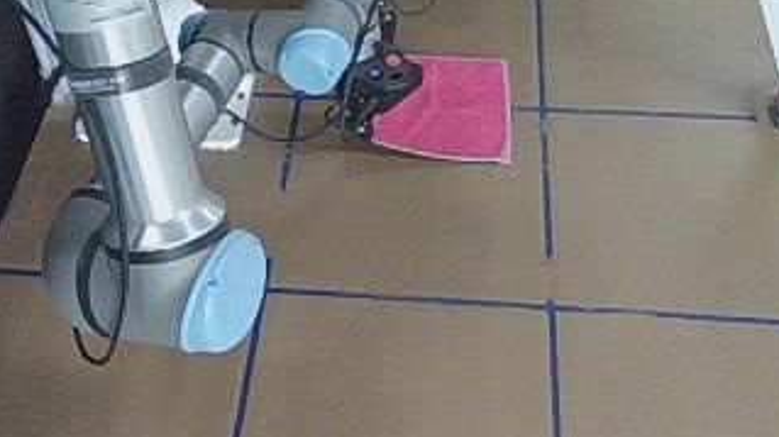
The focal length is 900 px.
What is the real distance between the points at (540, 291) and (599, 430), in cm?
22.5
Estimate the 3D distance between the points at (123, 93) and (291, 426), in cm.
52.3
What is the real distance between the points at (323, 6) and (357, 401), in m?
0.483
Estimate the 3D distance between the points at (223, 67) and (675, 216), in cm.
69.3
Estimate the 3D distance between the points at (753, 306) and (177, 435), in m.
0.789
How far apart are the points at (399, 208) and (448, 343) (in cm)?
24.9
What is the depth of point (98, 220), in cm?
88.4
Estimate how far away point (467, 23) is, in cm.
158.9
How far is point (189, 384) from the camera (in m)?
1.162
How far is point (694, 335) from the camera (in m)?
1.211
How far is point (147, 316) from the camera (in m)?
0.825
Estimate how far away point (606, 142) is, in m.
1.428
